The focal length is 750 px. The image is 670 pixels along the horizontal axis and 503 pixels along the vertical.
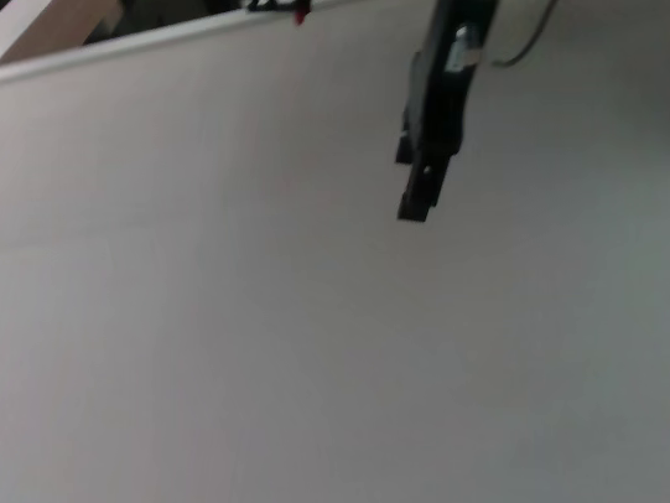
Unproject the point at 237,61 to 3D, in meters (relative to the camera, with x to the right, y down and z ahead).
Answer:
(-0.154, -0.300, 1.192)

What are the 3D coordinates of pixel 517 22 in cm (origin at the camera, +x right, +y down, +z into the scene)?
(25.0, -31.5, 104.6)

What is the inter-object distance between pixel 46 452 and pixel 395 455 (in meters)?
0.341

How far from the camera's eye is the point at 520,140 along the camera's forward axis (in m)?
0.859

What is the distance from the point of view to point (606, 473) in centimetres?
54.8

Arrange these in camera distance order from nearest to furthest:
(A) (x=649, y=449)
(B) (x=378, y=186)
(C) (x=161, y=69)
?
(A) (x=649, y=449), (B) (x=378, y=186), (C) (x=161, y=69)

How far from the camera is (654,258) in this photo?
682 mm

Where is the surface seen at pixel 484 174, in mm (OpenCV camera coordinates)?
(165, -85, 833)

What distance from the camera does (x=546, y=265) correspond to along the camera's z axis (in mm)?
710

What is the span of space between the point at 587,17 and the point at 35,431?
0.834m

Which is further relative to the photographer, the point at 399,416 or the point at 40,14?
the point at 40,14

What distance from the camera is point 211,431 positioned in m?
0.679

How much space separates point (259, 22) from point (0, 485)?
2.774ft

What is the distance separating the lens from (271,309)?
769 mm

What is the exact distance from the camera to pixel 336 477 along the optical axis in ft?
1.995

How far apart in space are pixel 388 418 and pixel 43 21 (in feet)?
4.296

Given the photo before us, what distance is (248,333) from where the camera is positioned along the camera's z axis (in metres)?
0.753

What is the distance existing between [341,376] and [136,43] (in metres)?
0.888

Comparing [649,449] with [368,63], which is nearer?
[649,449]

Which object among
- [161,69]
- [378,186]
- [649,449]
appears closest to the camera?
[649,449]

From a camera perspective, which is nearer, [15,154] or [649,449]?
[649,449]

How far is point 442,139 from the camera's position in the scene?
43.3 cm

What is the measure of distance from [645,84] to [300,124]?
0.425 meters
